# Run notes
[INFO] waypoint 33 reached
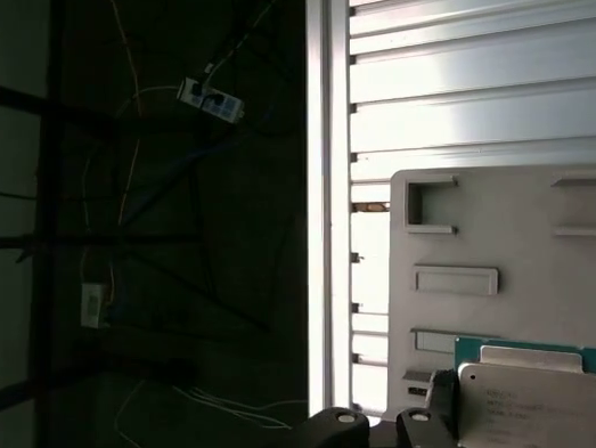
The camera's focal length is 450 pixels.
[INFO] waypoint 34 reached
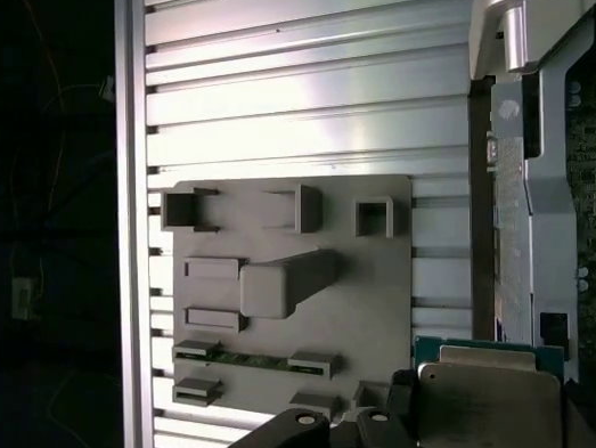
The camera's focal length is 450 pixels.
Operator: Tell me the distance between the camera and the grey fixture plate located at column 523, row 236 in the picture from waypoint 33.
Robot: The grey fixture plate located at column 523, row 236 in the picture from waypoint 33 sits about 29.2 centimeters away.
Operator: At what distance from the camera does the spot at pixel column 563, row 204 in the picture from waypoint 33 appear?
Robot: Around 28.2 centimeters.
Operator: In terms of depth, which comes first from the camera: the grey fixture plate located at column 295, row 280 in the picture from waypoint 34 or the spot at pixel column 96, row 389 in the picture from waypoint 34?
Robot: The grey fixture plate located at column 295, row 280 in the picture from waypoint 34.
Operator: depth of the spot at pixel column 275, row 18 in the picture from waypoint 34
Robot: Roughly 36.3 centimeters.
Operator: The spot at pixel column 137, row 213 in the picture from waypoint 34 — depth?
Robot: 39.2 centimeters from the camera.
